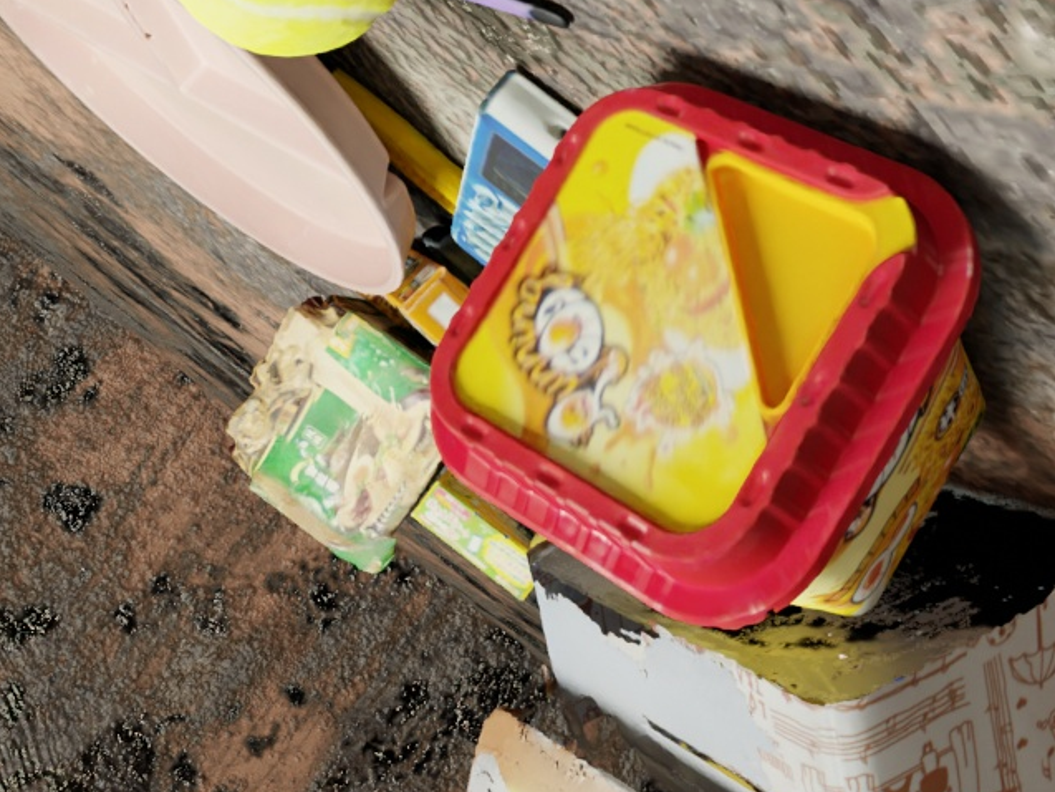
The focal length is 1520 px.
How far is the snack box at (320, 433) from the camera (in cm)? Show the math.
Opposite edges: (394, 321), (284, 515)
True span ≈ 12.3 cm
Span in pixels = √((394 − 284)² + (515 − 321)²) = 223 px
Depth = focal length × true span ÷ span in pixels = 1520 × 12.3 ÷ 223 = 83.8 cm
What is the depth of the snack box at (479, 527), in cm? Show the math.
Opposite edges: (419, 500), (532, 588)
True span ≈ 9.3 cm
Span in pixels = √((532 − 419)² + (588 − 500)²) = 143 px
Depth = focal length × true span ÷ span in pixels = 1520 × 9.3 ÷ 143 = 98.9 cm
